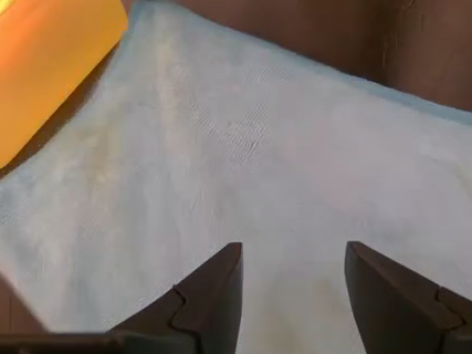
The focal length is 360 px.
**Question:** What's the camera depth reading for the cloth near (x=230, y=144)? I need it in inches. Round it. Spell it out.
**Answer:** eight inches

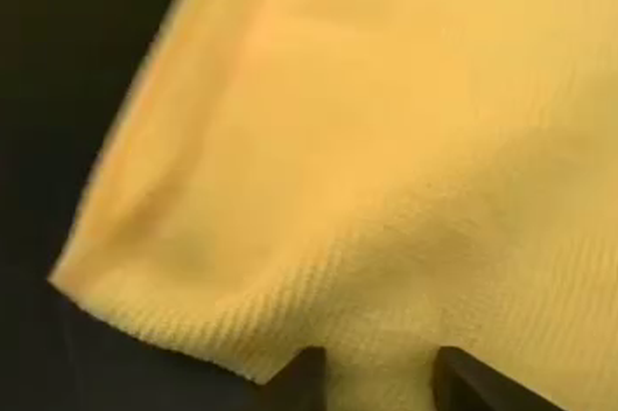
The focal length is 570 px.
**Question:** What's the camera depth reading for the yellow towel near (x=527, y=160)? I need it in inches. Round it. Spell it out.
**Answer:** five inches

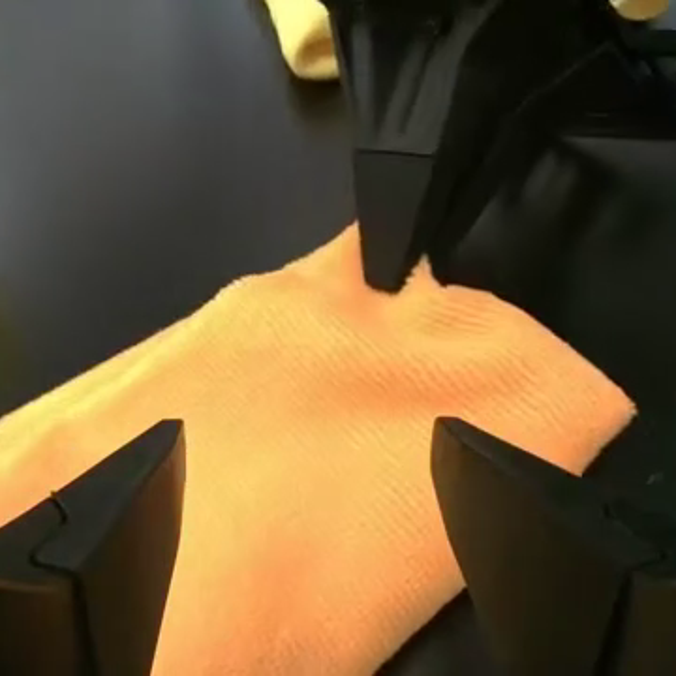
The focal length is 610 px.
**Question:** What's the camera depth reading for the small soft orange microfiber towel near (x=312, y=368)? I need it in inches. Round it. Spell it out.
**Answer:** six inches

